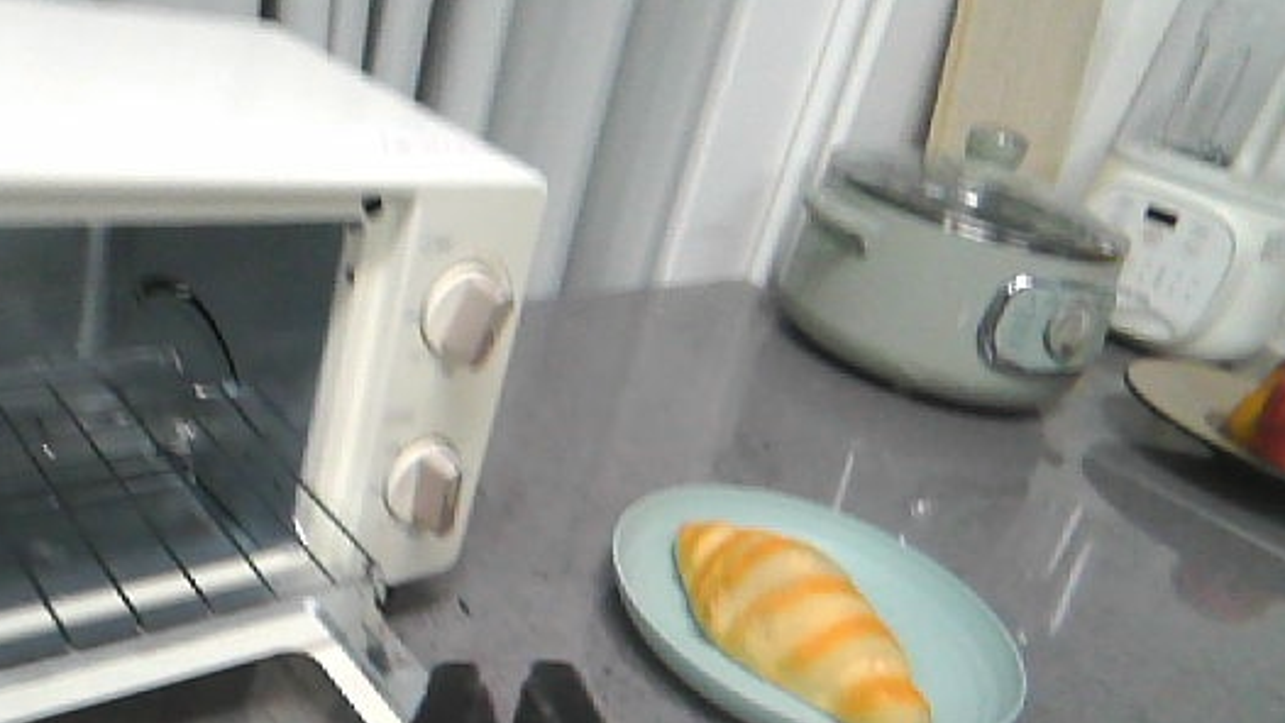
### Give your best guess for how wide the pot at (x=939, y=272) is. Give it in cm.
Maybe 22.8 cm.

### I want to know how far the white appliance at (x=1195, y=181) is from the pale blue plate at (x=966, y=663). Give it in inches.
I get 29.6 in.

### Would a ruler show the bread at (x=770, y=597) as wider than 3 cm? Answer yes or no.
yes

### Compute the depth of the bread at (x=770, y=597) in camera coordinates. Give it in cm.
Its depth is about 55.2 cm.

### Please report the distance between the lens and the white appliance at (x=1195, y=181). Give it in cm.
113.1 cm.

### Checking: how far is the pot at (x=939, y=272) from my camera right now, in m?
Looks like 0.850 m.

